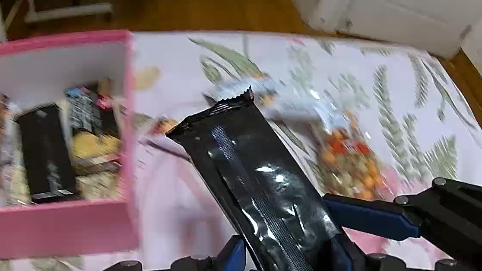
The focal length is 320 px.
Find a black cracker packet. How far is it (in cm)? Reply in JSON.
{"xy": [264, 193], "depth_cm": 16.0}
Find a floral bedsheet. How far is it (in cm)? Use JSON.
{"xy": [415, 119], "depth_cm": 51.7}
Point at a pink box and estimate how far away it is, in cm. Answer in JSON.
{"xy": [34, 70], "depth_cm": 27.5}
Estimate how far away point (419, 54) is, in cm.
67.9
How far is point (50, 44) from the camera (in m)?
0.263
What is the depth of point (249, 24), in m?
1.291
